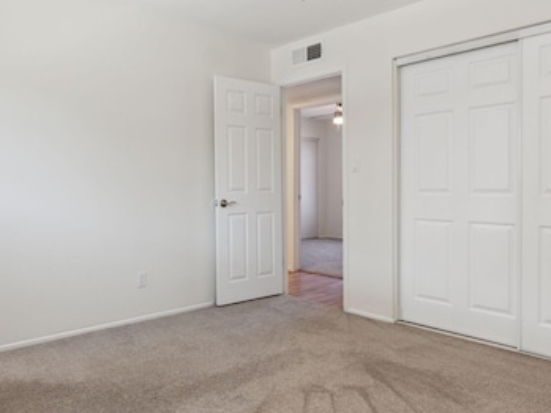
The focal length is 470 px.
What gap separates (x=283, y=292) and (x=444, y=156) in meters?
2.07

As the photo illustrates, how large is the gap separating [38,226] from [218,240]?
153cm

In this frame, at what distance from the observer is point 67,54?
326 centimetres

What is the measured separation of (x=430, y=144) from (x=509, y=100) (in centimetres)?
62

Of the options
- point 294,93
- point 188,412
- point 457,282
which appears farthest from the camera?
point 294,93

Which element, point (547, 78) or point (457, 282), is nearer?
point (547, 78)

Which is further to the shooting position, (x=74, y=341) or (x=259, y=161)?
(x=259, y=161)

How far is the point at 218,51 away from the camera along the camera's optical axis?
425 centimetres

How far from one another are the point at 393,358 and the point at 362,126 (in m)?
1.85

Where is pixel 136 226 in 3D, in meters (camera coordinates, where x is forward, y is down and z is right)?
(3.74, 0.15, -1.12)

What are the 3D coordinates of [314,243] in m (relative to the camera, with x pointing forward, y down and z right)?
(9.07, 0.67, 0.71)

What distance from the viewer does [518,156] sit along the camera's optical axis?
10.6ft

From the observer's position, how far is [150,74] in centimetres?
377

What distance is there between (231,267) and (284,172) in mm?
1155

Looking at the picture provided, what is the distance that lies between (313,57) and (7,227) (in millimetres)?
2943

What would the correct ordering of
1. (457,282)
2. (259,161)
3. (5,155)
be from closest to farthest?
(5,155)
(457,282)
(259,161)

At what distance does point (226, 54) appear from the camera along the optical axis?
432 centimetres

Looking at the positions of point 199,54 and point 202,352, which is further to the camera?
point 199,54

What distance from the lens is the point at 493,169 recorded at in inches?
134

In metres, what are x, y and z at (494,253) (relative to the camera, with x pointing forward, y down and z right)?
(3.41, 0.31, 1.48)

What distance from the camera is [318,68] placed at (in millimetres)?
4324

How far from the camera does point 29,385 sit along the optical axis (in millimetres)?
2574

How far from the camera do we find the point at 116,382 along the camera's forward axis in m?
2.65
